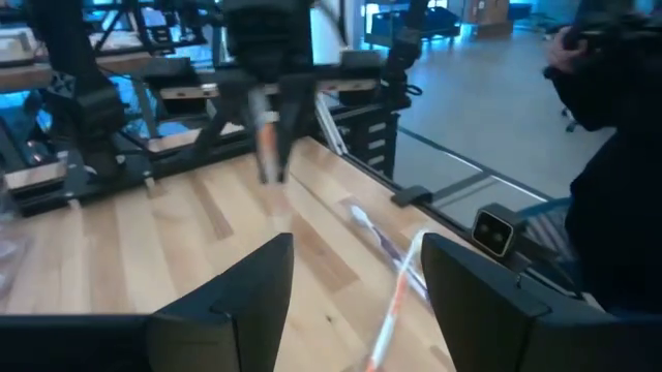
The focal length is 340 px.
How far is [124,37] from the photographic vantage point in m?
1.728

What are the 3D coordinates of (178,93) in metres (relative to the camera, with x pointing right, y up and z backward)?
(-0.122, 0.075, -0.262)

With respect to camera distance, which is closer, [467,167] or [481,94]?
[467,167]

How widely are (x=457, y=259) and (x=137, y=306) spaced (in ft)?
1.214

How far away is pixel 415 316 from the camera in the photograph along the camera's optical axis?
0.325 metres

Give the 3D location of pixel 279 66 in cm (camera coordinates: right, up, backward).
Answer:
(-4.1, 9.4, -25.5)

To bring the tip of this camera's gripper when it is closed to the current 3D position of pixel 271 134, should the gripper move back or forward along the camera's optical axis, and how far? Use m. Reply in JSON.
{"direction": "forward", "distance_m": 0.139}

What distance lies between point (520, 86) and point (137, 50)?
3656 millimetres

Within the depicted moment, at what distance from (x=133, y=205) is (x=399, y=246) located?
1.309ft

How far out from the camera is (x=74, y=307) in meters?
0.350

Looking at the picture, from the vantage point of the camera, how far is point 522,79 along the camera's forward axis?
385.7 cm

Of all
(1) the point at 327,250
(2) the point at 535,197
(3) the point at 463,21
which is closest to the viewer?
(1) the point at 327,250

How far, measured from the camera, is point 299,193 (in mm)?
516

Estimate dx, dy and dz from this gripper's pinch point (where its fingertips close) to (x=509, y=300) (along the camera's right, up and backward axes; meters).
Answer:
(0.024, -0.002, 0.045)

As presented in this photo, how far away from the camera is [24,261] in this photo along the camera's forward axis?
410 millimetres

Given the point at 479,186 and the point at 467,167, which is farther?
the point at 467,167

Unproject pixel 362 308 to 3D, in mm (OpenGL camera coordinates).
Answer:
(30, -120, -336)

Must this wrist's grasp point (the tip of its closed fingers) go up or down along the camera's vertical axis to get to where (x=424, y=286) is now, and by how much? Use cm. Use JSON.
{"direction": "down", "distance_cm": 8.2}

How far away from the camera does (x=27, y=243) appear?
44.0cm

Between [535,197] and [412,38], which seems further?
[535,197]

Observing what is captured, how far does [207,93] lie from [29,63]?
1.771m

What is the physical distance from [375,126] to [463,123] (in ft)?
7.695

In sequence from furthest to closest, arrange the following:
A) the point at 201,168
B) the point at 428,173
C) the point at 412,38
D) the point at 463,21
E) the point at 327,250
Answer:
the point at 463,21 > the point at 428,173 > the point at 412,38 > the point at 201,168 > the point at 327,250

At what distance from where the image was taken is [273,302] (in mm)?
79

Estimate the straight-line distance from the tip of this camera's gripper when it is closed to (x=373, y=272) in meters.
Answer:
0.278

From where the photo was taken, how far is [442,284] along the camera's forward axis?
0.301 feet

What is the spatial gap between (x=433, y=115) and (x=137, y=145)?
2.816m
